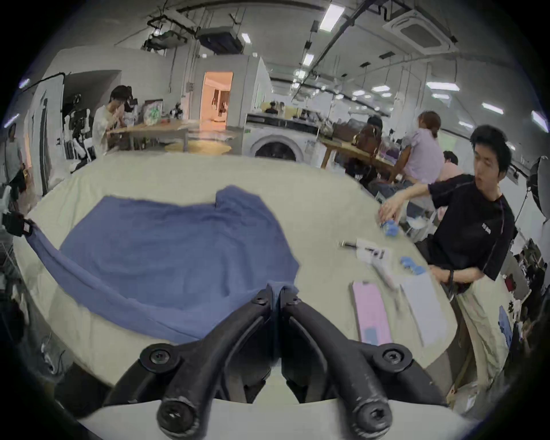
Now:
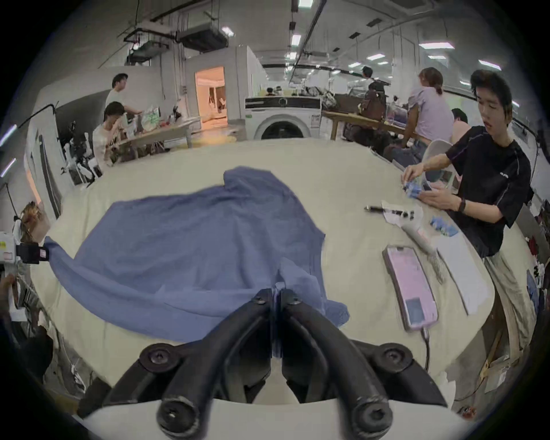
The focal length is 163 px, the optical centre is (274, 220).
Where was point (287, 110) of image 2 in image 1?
[285, 132]
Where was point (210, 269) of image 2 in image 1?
[197, 282]
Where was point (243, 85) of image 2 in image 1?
[248, 94]
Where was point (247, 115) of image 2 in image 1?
[246, 130]
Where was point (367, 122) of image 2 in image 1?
[359, 155]
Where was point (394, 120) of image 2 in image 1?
[386, 155]
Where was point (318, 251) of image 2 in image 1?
[292, 279]
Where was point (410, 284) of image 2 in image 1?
[369, 316]
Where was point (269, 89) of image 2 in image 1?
[272, 103]
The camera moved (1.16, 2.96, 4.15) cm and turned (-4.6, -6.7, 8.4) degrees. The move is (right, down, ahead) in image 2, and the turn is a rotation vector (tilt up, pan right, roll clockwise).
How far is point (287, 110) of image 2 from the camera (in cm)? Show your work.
Match in image 1: (285, 132)
Lens distortion: too large to triangulate
Depth by eye ~ 104.3 cm
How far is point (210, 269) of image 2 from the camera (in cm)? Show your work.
Match in image 1: (197, 282)
Lens distortion: too large to triangulate
Depth by eye ~ 24.7 cm
